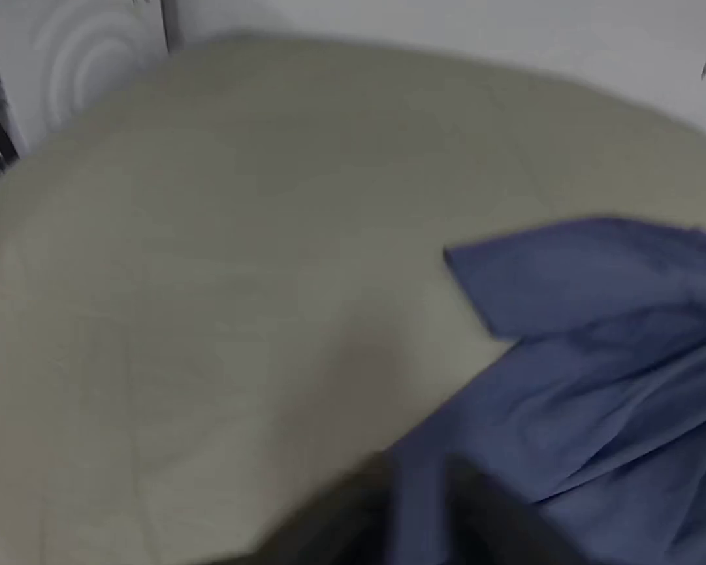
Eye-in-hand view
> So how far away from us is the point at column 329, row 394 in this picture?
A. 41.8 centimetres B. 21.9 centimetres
B
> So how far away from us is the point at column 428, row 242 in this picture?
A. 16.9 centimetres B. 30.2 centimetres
B
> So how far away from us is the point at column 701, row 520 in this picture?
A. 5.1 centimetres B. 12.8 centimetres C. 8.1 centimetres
B
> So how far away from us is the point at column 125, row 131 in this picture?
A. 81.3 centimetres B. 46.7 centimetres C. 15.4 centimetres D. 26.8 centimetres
B
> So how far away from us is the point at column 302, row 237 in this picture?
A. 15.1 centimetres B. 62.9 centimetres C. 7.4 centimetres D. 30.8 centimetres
D
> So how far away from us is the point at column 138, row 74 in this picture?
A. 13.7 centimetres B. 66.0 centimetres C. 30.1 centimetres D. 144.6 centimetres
B
